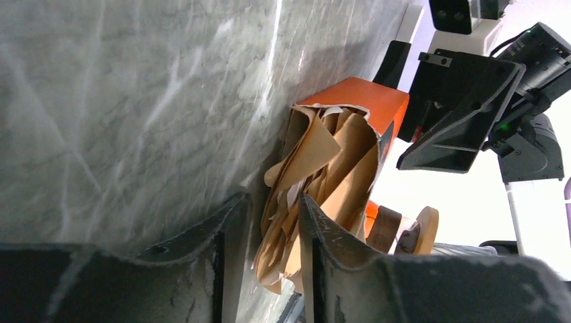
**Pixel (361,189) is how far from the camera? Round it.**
17 cm

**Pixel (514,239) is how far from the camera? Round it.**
76 cm

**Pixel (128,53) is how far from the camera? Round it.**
6 cm

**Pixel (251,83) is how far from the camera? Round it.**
11 cm

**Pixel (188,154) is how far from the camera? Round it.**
10 cm

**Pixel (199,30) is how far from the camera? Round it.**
8 cm

